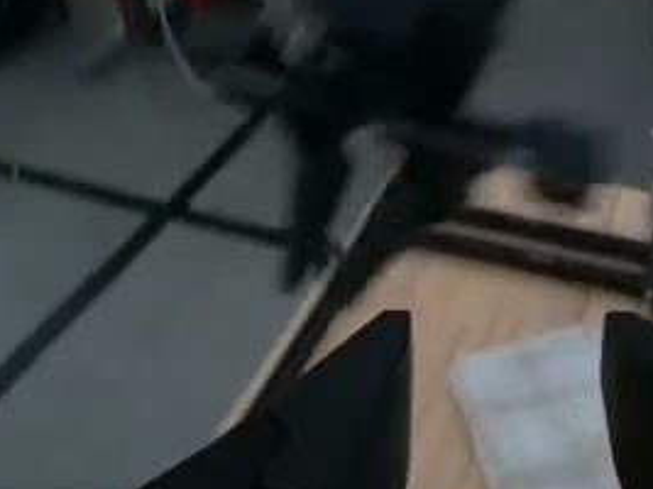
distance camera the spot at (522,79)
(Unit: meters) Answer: 2.80
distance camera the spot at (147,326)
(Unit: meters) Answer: 2.08
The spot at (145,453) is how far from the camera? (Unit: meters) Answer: 1.79
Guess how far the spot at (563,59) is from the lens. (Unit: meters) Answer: 2.88
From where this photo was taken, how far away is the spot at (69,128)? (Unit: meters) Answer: 2.85
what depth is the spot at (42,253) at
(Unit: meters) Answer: 2.36
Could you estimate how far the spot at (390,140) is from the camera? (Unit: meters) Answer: 0.33
